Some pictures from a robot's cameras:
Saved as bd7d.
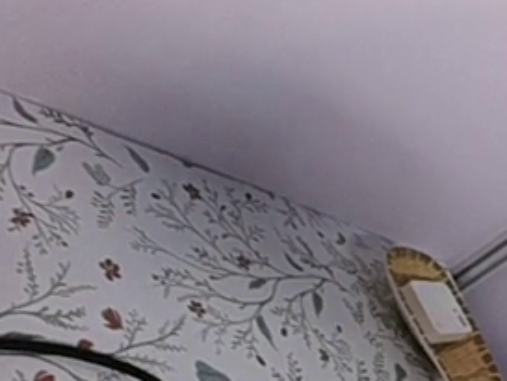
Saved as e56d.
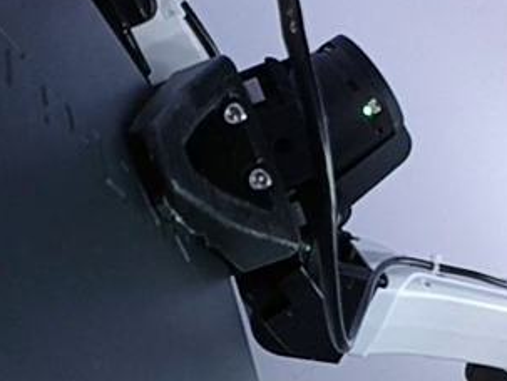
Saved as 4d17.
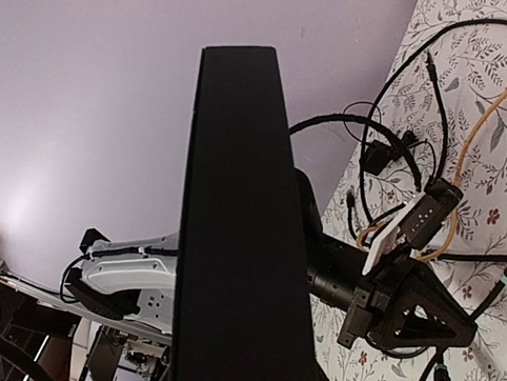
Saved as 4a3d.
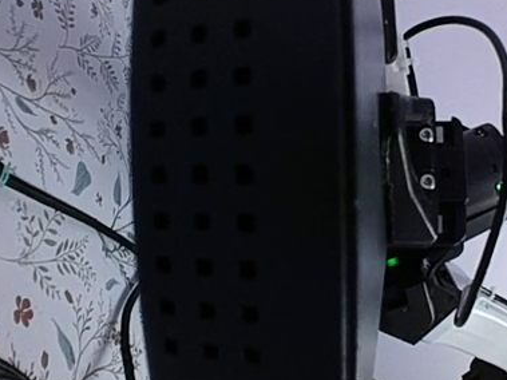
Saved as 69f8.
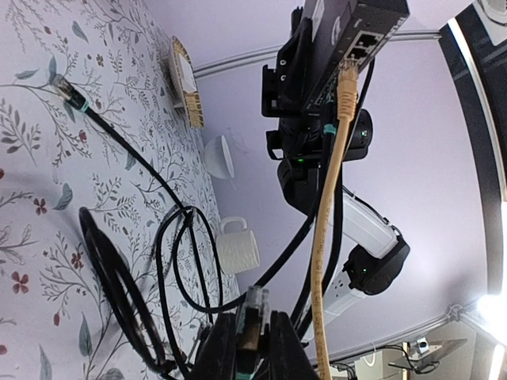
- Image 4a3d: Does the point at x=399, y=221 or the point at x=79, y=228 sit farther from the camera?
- The point at x=79, y=228 sits farther back.
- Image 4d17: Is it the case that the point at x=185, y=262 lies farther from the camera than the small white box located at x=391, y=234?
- No.
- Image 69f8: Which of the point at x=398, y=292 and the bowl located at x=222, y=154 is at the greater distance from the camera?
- It's the point at x=398, y=292.
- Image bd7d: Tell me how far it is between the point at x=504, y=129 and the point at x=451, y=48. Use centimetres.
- Just about 16.8cm.
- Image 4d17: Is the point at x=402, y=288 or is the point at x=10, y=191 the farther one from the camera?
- That would be the point at x=10, y=191.
